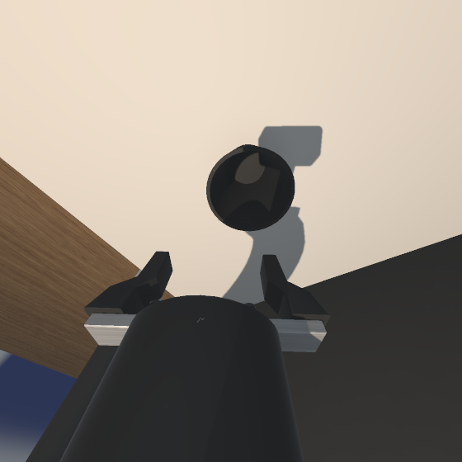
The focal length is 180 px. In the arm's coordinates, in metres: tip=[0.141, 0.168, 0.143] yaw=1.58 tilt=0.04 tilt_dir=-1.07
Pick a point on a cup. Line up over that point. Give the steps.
Cup: at (250, 188)
Going straight down, the gripper lands at: (223, 222)
Gap right in the image: about 0.028 m
Gap up in the image: about 0.005 m
Image right, in the arm's axes = (cos(yaw), sin(yaw)) = (cos(1.58), sin(1.58)) = (-0.009, 1.000)
Image up, in the arm's axes = (-sin(yaw), cos(yaw)) = (-1.000, -0.009)
Move = gap right * image right + gap up * image up = 0.028 * (-0.009, 1.000) + 0.005 * (-1.000, -0.009) = (-0.005, 0.028) m
Goal = tip + move = (0.141, 0.168) + (-0.005, 0.028) = (0.136, 0.196) m
Distance to move = sqrt((-0.005)^2 + 0.028^2) = 0.028 m
Already lined up (within 0.02 m)? 0.028 >= 0.02, so no
